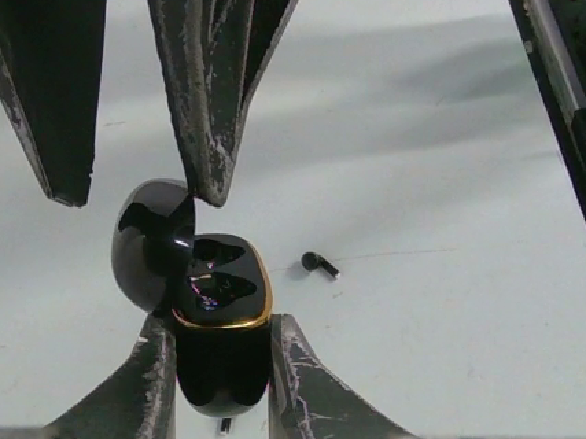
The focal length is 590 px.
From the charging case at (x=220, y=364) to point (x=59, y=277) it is 43 centimeters.
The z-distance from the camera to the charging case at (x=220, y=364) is 11 centimeters.
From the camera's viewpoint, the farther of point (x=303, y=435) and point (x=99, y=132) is point (x=99, y=132).
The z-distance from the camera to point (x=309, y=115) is 55 centimeters.
